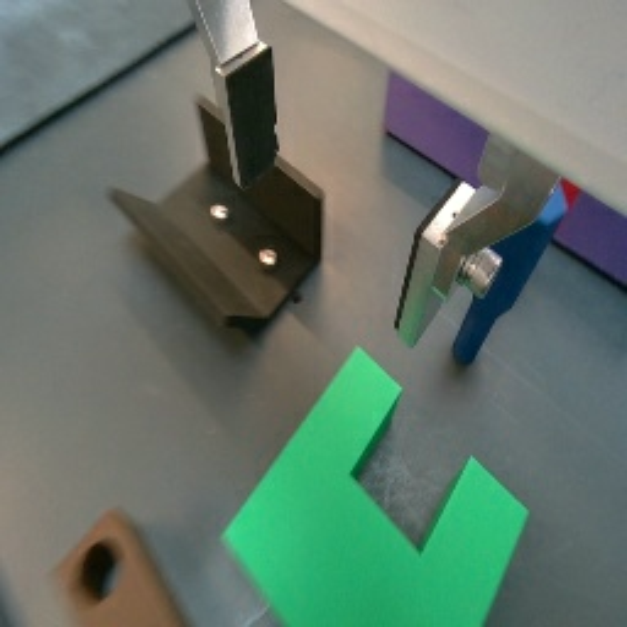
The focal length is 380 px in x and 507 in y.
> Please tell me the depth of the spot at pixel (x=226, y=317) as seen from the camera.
~21.2 centimeters
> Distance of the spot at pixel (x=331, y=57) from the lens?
~39.0 centimeters
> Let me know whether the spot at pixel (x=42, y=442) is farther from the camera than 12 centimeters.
yes
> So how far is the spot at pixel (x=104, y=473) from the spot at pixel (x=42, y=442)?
~4.3 centimeters
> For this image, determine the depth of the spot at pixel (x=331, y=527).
~17.2 centimeters
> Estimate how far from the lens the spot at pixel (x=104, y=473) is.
~21.3 centimeters
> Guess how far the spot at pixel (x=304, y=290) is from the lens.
~26.5 centimeters
